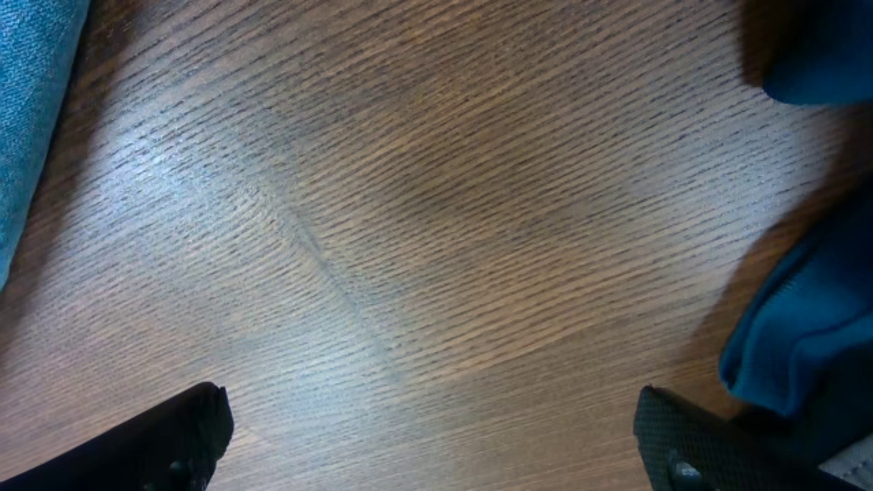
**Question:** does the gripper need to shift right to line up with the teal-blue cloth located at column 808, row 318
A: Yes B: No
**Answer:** A: Yes

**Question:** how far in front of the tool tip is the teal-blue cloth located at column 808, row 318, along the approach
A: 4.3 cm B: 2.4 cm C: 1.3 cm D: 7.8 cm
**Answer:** A: 4.3 cm

